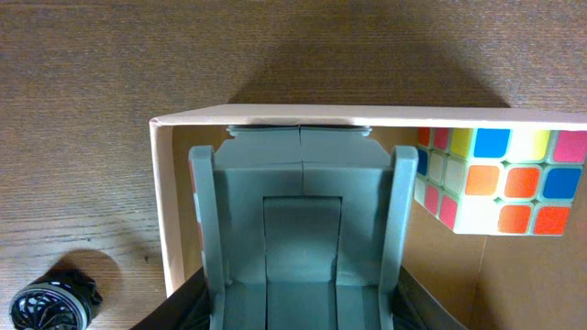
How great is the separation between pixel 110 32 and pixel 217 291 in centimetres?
18.3

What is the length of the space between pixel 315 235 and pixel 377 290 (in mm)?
23

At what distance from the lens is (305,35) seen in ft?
0.59

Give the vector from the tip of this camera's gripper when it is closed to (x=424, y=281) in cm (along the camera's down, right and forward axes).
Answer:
(5.3, 9.9, 12.5)

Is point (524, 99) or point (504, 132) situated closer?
point (504, 132)

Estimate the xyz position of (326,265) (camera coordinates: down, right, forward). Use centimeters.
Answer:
(2.5, 0.9, 7.3)

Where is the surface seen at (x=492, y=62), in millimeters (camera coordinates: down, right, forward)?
(-63, 126, 184)

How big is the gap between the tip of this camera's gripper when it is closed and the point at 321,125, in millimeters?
48

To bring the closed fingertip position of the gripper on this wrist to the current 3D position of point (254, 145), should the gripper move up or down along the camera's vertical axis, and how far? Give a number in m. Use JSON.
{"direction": "up", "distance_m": 0.040}

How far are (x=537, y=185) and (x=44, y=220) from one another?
1.008ft

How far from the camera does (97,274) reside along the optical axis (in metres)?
0.22

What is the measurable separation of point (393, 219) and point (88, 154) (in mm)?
210

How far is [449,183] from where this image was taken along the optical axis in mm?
156

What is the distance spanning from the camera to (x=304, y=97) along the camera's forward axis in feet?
0.62

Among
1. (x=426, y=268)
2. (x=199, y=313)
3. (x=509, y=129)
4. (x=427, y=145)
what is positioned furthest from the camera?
(x=426, y=268)

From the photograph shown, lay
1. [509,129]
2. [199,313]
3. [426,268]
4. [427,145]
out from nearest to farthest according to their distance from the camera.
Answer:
1. [199,313]
2. [509,129]
3. [427,145]
4. [426,268]

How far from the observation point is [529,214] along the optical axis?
147 mm

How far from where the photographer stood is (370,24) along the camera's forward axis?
17.9 cm

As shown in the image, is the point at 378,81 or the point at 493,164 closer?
the point at 493,164

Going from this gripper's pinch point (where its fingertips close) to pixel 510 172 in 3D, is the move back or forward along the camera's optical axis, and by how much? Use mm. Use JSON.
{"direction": "forward", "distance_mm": 47}

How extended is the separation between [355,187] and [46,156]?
22.7 centimetres

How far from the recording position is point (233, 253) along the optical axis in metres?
0.07

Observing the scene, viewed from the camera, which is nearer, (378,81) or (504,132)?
(504,132)

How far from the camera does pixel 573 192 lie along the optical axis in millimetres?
143

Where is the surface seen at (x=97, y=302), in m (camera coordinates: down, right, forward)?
(0.105, -0.147, 0.224)

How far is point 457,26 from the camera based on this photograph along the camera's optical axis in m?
0.18

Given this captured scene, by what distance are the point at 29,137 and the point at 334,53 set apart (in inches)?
8.25
